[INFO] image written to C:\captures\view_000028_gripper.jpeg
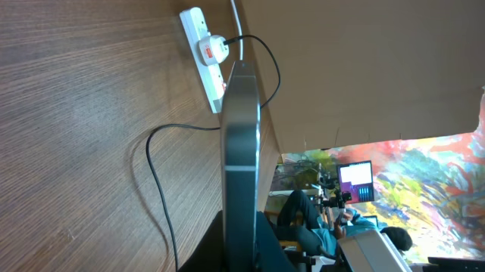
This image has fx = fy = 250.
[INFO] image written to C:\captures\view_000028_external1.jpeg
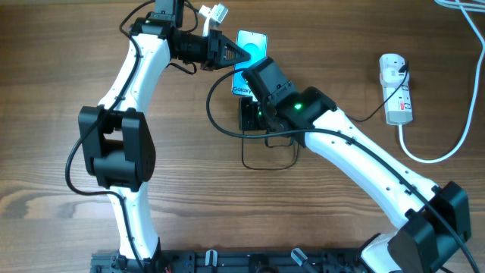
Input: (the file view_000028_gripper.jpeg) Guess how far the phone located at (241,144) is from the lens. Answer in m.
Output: 0.06
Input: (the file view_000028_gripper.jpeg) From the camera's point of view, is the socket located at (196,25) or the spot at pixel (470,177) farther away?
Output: spot at pixel (470,177)
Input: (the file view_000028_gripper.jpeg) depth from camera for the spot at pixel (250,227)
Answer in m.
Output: 0.07
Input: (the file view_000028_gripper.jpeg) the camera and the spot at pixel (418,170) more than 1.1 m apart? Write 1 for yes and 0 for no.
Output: 1
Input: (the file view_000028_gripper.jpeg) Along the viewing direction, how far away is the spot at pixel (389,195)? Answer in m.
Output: 2.52
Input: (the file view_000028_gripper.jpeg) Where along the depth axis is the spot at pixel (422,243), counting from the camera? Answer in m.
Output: 2.61
